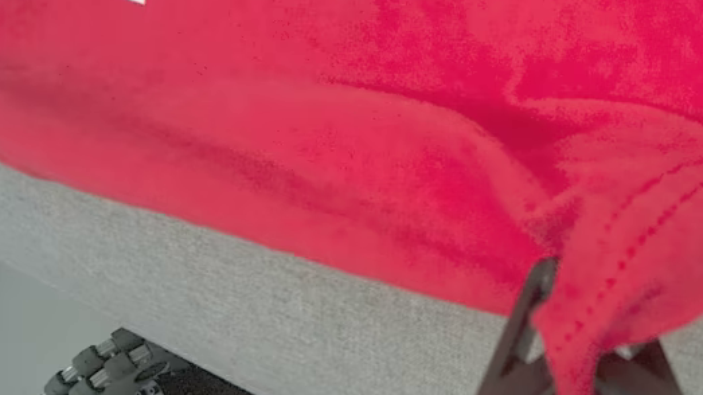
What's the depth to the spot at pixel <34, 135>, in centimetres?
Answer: 25.5 cm
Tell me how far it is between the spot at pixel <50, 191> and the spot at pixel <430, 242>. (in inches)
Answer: 8.1 in
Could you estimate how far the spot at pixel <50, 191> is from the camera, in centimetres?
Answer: 33.0 cm
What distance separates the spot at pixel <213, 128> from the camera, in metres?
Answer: 0.225 m
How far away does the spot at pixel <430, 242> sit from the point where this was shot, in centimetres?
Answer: 18.4 cm
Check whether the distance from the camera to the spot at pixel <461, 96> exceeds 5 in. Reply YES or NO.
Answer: YES
